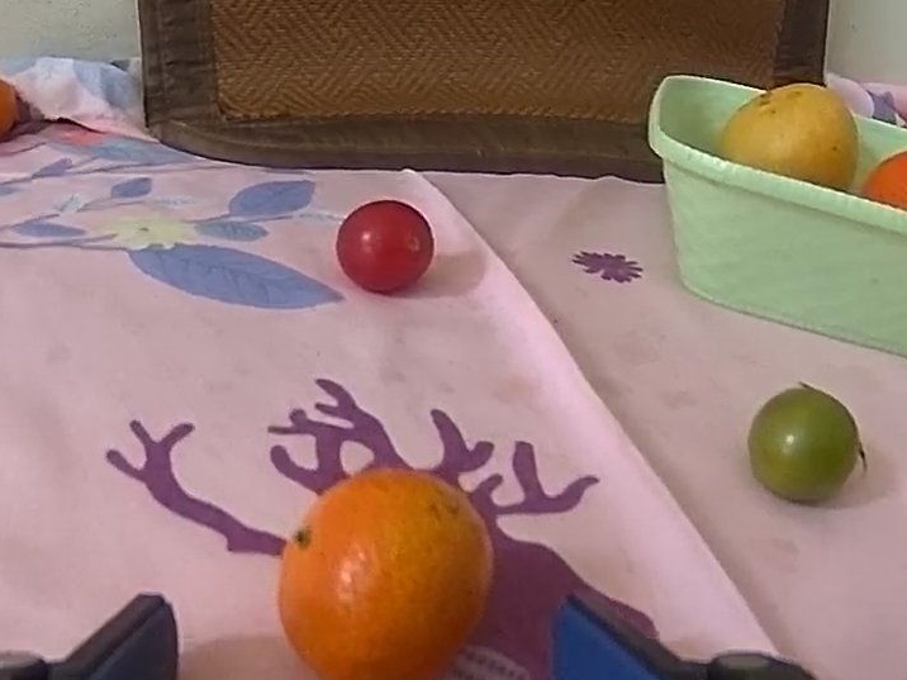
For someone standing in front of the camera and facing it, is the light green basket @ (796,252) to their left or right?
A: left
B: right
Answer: A
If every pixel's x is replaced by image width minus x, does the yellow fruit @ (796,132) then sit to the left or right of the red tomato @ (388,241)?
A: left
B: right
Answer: A
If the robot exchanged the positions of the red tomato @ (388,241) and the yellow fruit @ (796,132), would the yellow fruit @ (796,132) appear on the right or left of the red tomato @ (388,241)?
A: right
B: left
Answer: B
